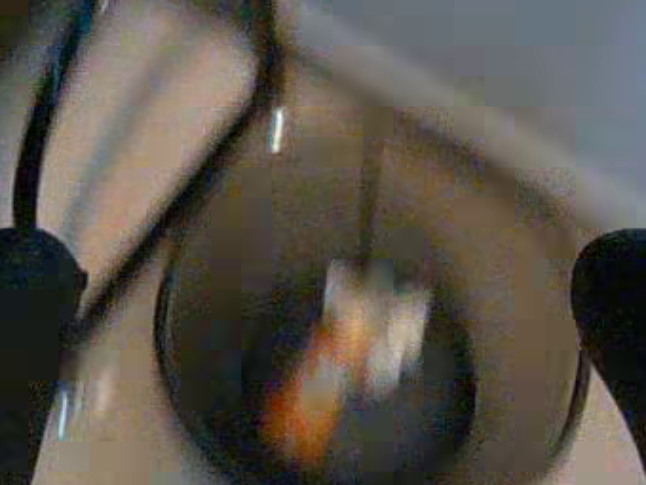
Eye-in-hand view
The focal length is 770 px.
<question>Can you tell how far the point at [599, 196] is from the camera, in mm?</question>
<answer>614 millimeters.</answer>
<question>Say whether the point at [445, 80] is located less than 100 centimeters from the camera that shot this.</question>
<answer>Yes.</answer>
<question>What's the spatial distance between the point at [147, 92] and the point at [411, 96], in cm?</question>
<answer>25.2 centimeters.</answer>
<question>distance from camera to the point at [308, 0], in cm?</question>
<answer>65.9 centimeters.</answer>
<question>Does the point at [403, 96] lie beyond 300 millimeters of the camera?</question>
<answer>Yes.</answer>
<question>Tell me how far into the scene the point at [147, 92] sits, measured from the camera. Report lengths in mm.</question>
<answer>722 millimeters.</answer>
